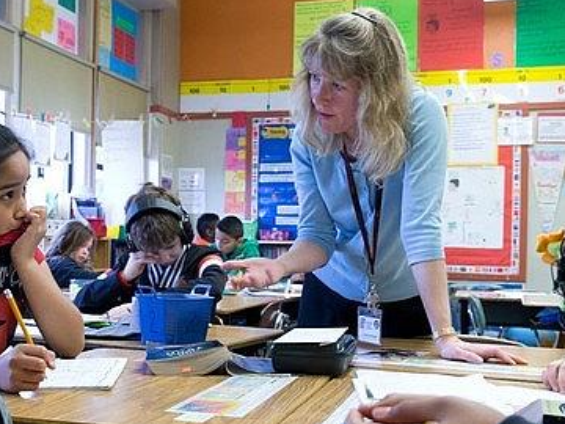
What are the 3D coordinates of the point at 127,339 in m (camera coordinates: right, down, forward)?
(-0.40, 0.33, 1.98)

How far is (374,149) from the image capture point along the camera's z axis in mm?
1786

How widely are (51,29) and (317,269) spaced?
3.54 meters

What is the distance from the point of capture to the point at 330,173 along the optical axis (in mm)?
1990

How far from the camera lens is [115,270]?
326cm

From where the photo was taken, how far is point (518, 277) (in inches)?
234

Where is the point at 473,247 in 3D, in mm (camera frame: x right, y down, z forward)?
(1433, 269, 6010)

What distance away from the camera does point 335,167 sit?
1967 mm

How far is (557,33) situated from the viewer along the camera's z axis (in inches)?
234

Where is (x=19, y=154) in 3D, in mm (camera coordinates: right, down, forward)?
(-560, -123, 1620)

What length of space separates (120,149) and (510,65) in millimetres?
2981

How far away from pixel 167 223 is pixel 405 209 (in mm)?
1248

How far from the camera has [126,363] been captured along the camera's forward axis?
1.49 m

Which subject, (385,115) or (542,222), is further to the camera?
(542,222)

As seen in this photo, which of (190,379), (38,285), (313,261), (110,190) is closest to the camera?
(190,379)

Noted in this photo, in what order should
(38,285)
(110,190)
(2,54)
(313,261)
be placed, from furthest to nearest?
(110,190)
(2,54)
(313,261)
(38,285)

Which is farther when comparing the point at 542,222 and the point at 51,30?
the point at 542,222

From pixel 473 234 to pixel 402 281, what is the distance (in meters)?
4.18

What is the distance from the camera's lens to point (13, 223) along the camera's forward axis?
157 cm

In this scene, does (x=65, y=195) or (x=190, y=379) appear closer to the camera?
(x=190, y=379)

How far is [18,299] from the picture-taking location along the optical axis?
1716 mm

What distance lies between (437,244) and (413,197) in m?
0.12

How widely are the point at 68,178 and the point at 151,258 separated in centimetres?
251
